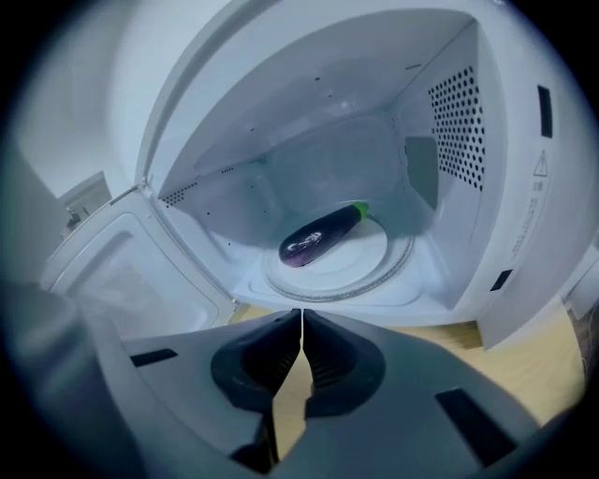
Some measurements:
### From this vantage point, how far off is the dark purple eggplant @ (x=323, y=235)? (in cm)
18.1 centimeters.

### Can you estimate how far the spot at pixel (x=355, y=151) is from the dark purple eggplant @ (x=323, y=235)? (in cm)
17.9 centimeters.

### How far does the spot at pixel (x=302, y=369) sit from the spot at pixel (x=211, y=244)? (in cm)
21.5 centimeters.

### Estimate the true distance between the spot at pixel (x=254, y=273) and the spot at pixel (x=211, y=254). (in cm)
7.9 centimeters.

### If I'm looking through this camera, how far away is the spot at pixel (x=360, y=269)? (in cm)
15.5 centimeters.

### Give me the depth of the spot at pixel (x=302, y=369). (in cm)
13.2 centimeters.

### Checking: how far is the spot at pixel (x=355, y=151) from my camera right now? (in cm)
22.7 centimeters.

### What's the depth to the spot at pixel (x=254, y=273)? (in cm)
23.8 centimeters.

